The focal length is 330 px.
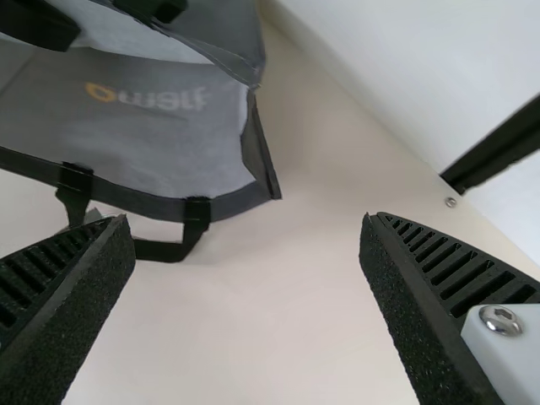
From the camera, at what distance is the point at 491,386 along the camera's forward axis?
0.178ft

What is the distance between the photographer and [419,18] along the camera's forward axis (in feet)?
1.071

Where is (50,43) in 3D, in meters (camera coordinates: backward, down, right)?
(-0.233, -0.113, -0.157)

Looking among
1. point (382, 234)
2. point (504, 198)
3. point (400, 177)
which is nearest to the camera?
point (382, 234)

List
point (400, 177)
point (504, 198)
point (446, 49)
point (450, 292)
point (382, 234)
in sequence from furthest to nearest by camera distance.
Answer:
1. point (400, 177)
2. point (504, 198)
3. point (446, 49)
4. point (382, 234)
5. point (450, 292)

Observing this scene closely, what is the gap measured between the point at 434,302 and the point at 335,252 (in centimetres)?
34.1

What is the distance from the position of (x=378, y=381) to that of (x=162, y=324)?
0.817ft

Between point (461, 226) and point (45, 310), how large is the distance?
18.16 inches

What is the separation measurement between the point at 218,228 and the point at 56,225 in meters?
0.201

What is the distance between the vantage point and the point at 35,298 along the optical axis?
7.3cm

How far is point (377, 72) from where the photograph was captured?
1.366 feet

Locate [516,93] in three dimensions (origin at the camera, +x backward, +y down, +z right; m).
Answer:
(-0.302, -0.100, 0.227)

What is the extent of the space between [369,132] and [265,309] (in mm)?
278

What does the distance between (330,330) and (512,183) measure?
26.2 centimetres

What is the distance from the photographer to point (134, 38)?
258mm

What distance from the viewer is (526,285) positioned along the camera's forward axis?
0.237 ft

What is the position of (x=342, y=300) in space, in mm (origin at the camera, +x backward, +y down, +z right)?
(-390, 116, 84)

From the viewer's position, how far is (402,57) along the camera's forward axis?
374 mm

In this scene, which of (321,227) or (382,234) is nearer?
(382,234)

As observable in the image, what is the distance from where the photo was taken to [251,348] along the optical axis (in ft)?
1.212

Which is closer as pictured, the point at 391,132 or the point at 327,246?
the point at 327,246

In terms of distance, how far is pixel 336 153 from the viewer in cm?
45.3

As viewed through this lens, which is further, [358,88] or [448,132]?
[358,88]
